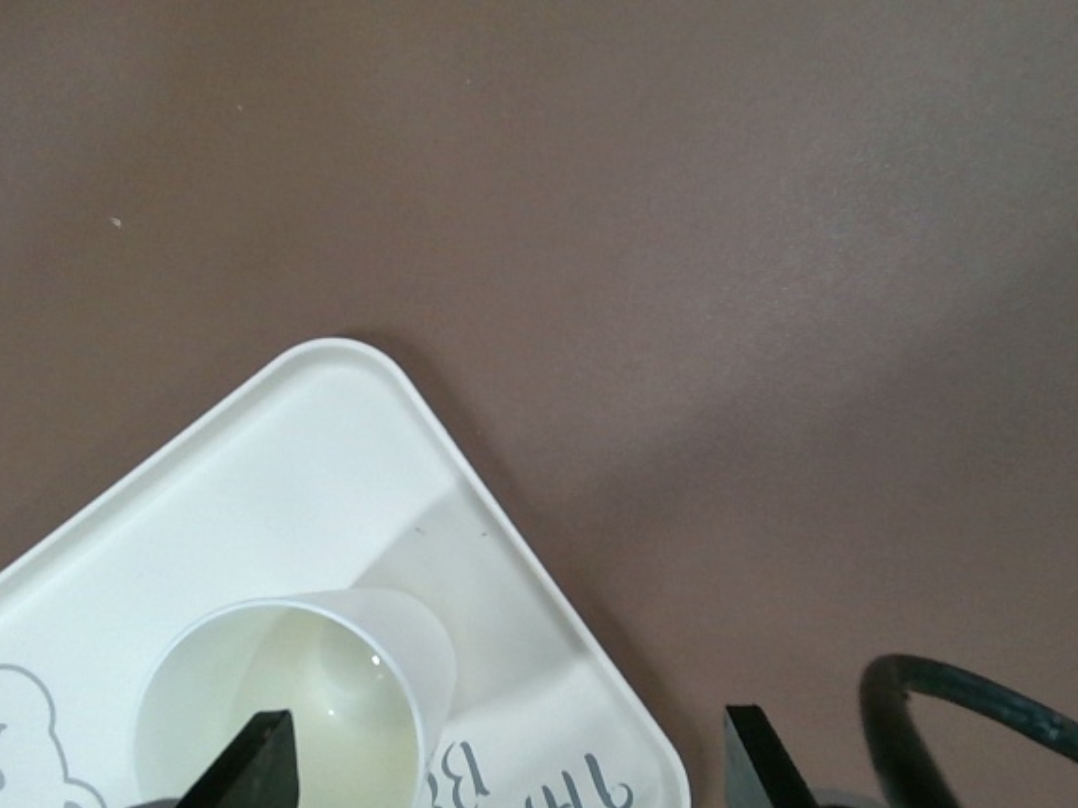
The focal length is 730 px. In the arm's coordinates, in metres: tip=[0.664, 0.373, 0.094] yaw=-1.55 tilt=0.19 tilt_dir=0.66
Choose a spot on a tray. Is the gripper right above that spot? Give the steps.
Tray: at (320, 480)
Spot straight below the gripper: (554, 632)
Offset right in the image ≈ -0.085 m
Offset up in the image ≈ 0.055 m
Image right, in the arm's axes = (cos(yaw), sin(yaw)) = (cos(-1.55), sin(-1.55)) = (0.021, -1.000)
Image up, in the arm's axes = (-sin(yaw), cos(yaw)) = (1.000, 0.021)
Move = offset right × image right + offset up × image up = -0.085 × (0.021, -1.000) + 0.055 × (1.000, 0.021) = (0.053, 0.086) m
Goal = tip + move = (0.664, 0.373) + (0.053, 0.086) = (0.717, 0.459) m
Length of the move = √(0.053² + 0.086²) = 0.101 m
Lined up (within 0.02 m)? 0.101 ≥ 0.02, so no
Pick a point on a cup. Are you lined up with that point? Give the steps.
Cup: at (357, 658)
Spot straight below the gripper: (554, 632)
Offset right in the image ≈ -0.069 m
Offset up in the image ≈ -0.009 m
Image right, in the arm's axes = (cos(yaw), sin(yaw)) = (cos(-1.55), sin(-1.55)) = (0.021, -1.000)
Image up, in the arm's axes = (-sin(yaw), cos(yaw)) = (1.000, 0.021)
Move = offset right × image right + offset up × image up = -0.069 × (0.021, -1.000) + (-0.009) × (1.000, 0.021) = (-0.010, 0.069) m
Goal = tip + move = (0.664, 0.373) + (-0.010, 0.069) = (0.654, 0.442) m
Length of the move = √((-0.010)² + 0.069²) = 0.070 m
Lined up (within 0.02 m)? 0.070 ≥ 0.02, so no
